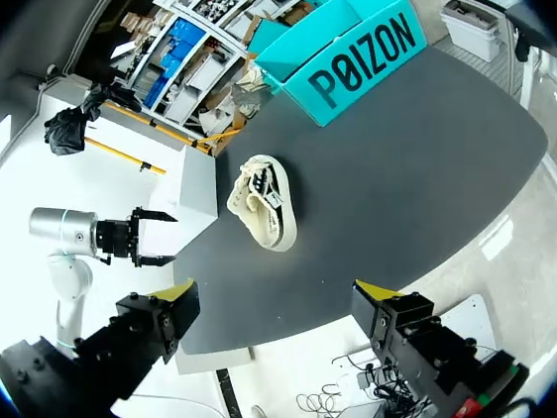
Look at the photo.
Checking: how far is the surface at <341, 198> from the surface at <418, 303> (mm)? Spell it out. Three hundred twenty-eight millimetres.
Which is farther out, the surface at <147, 129> or the surface at <341, 302>? The surface at <147, 129>.
How far apart are the surface at <419, 150> and the surface at <154, 173> in real space, point to point (mm)? Spell it out. Two thousand three hundred seventeen millimetres.
i need the depth for the surface at <405, 229>
Use mm. Spell it out. Two hundred eighty-eight millimetres.
depth from camera for the surface at <418, 303>
Use mm. Spell it out. Sixty-eight millimetres.
Is the surface at <419, 150> more than 740 millimetres from where the picture was taken? True or false? False.
Ranking the surface at <341, 198> and the surface at <154, 173> by distance from the camera, which comes out farther? The surface at <154, 173>.
